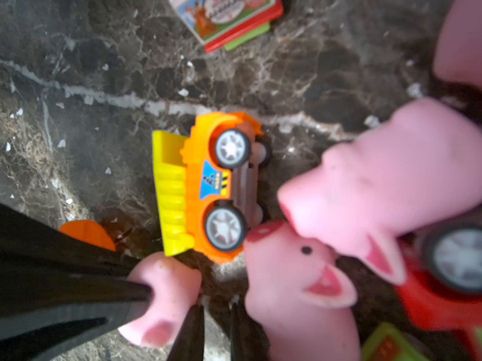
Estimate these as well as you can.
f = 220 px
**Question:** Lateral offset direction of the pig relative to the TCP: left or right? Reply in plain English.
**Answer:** Relative to my fingers, the pig is on my left.

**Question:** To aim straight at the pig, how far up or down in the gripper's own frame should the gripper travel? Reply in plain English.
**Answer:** In the wrist camera image, the vertical offset of the pig from the gripper's pointing line is 1.5 centimetres up.

